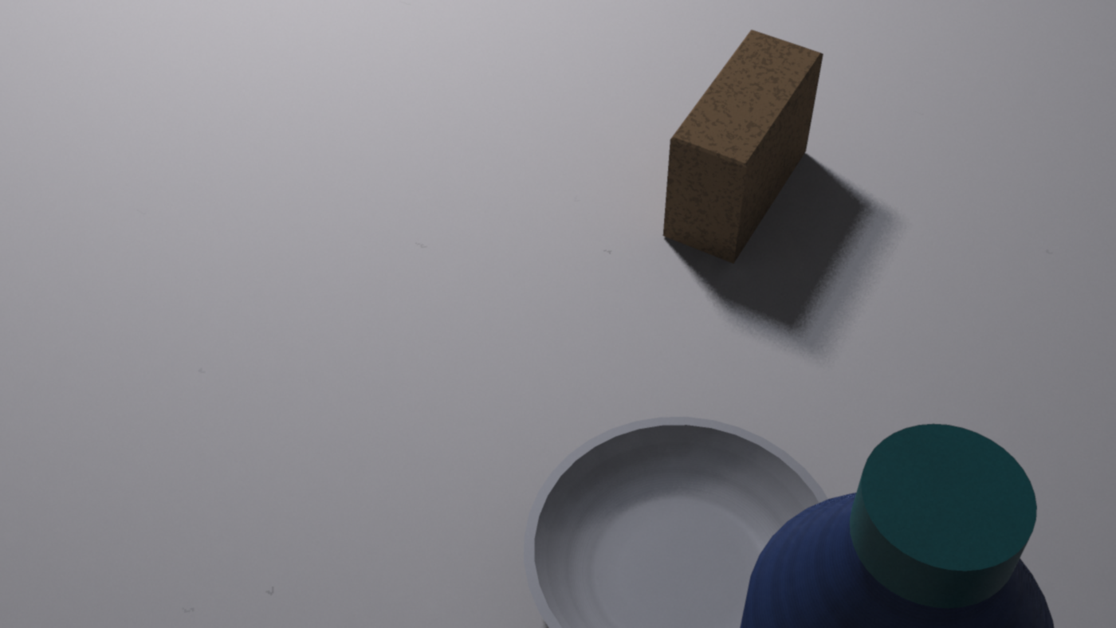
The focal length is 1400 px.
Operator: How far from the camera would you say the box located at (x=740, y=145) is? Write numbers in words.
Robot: Forty-five centimetres
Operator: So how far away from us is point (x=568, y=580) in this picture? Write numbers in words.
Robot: Forty centimetres
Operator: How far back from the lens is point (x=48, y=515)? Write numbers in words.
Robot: Forty-two centimetres
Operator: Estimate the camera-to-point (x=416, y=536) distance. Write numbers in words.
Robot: Forty-one centimetres
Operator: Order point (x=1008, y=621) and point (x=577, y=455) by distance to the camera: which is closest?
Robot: Point (x=1008, y=621)
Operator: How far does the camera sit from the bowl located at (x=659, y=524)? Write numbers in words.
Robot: Forty-one centimetres
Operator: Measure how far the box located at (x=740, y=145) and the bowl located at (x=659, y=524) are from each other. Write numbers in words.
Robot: Thirteen centimetres
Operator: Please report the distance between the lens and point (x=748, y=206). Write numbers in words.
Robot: Forty-seven centimetres
